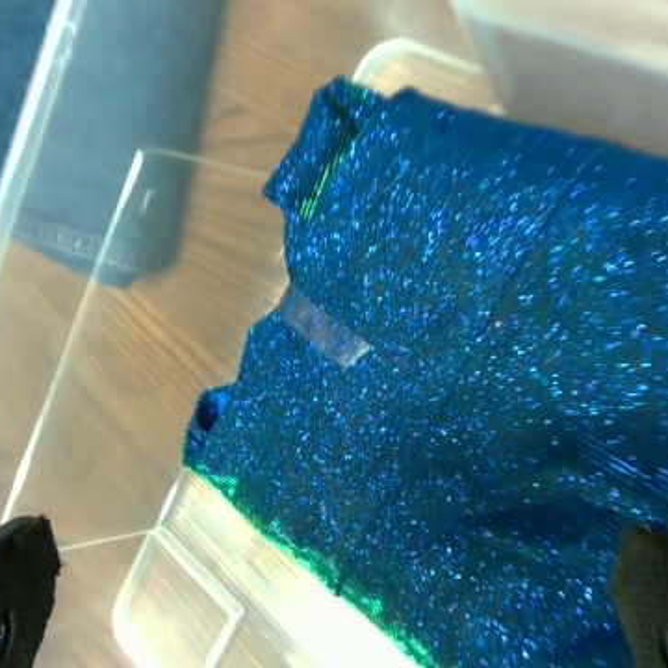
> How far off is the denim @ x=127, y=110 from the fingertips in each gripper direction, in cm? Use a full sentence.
Your fingertips get to the denim @ x=127, y=110 if you move the hand 10.7 cm left, 4.7 cm up and 25.0 cm forward.
